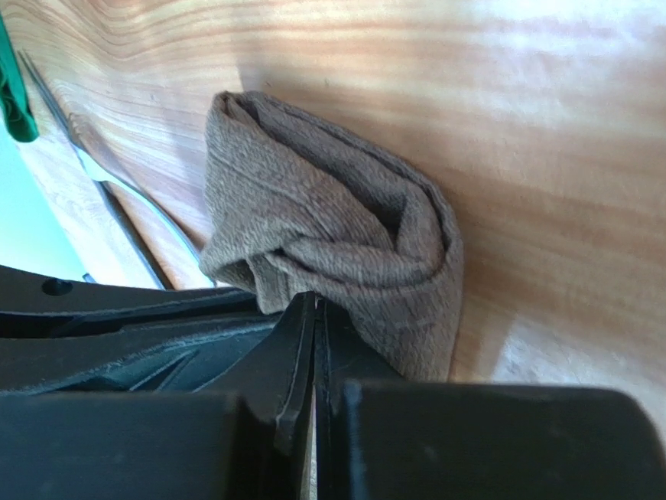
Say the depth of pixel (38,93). 340 millimeters.
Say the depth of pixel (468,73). 85 millimeters.
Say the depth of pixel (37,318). 153 millimeters.
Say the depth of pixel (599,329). 92 millimeters.
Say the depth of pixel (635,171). 73 millimeters.
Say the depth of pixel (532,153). 83 millimeters.
